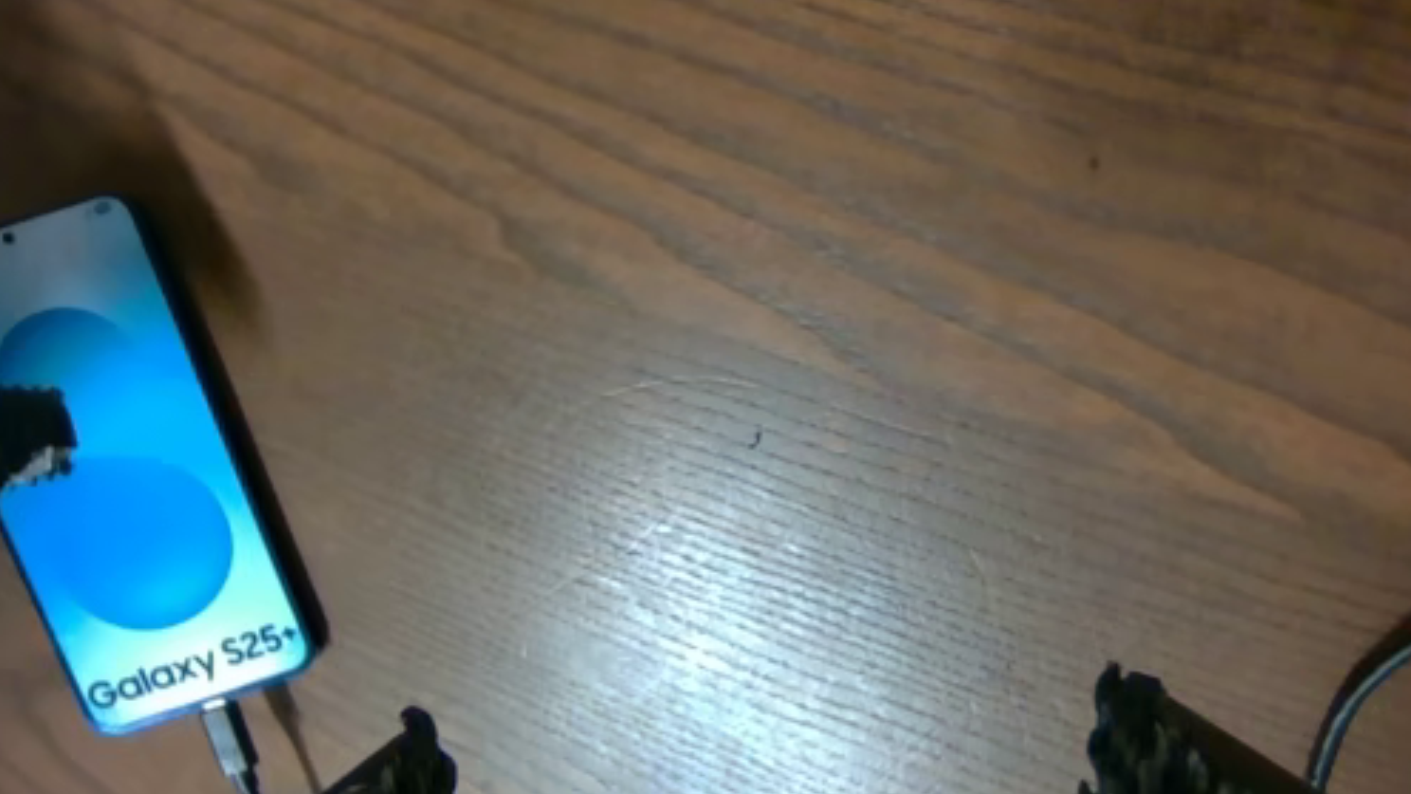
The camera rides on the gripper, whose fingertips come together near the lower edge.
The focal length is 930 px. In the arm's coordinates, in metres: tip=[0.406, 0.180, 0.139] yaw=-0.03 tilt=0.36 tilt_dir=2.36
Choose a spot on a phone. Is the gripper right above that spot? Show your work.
Phone: pixel (44, 300)
Going straight down, the gripper lands at: (901, 484)
Error right in the picture ≈ -0.252 m
Error up in the picture ≈ 0.043 m
Picture right, in the arm's axes = (cos(yaw), sin(yaw)) = (cos(-0.03), sin(-0.03)) = (1.000, -0.030)
Picture up, in the arm's axes = (-sin(yaw), cos(yaw)) = (0.030, 1.000)
Move = error right * picture right + error up * picture up = -0.252 * (1.000, -0.030) + 0.043 * (0.030, 1.000) = (-0.251, 0.051) m
New position = tip + move = (0.406, 0.180) + (-0.251, 0.051) = (0.155, 0.231) m
Distance to move = sqrt((-0.251)^2 + 0.051^2) = 0.256 m
Lined up (within 0.02 m)? 0.256 >= 0.02, so no
